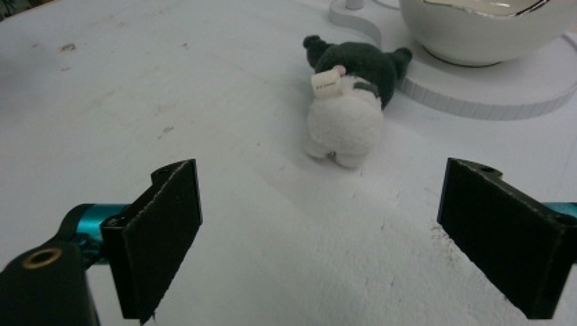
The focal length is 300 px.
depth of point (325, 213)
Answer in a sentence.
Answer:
It's roughly 18 centimetres from the lens.
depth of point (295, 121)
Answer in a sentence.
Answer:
It's roughly 24 centimetres from the lens.
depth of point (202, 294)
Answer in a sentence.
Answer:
It's roughly 16 centimetres from the lens.
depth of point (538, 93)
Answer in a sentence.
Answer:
It's roughly 23 centimetres from the lens.
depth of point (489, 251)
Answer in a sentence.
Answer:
It's roughly 8 centimetres from the lens.
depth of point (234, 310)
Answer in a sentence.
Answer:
It's roughly 15 centimetres from the lens.
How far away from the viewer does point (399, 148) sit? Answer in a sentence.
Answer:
That's 22 centimetres.
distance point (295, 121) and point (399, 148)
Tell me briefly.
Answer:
About 8 centimetres, straight-line.
